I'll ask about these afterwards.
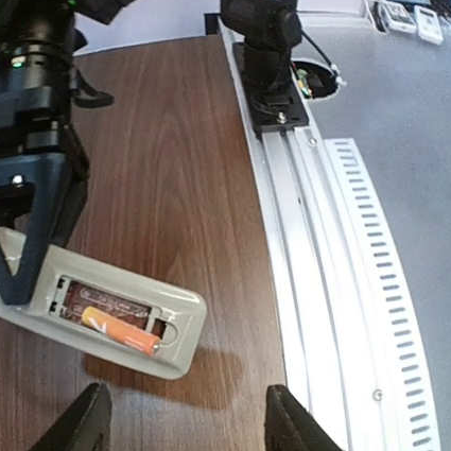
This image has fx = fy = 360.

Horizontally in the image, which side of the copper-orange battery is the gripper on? Right.
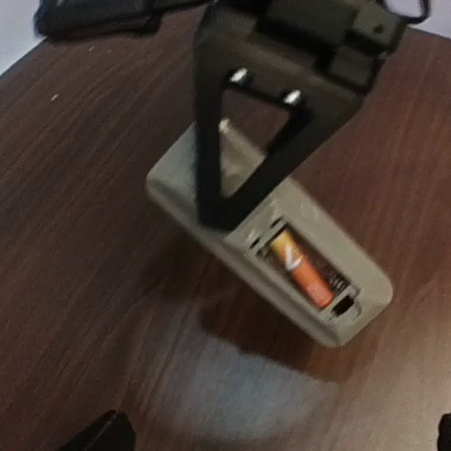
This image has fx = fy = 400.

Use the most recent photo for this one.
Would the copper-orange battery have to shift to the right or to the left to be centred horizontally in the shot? Left.
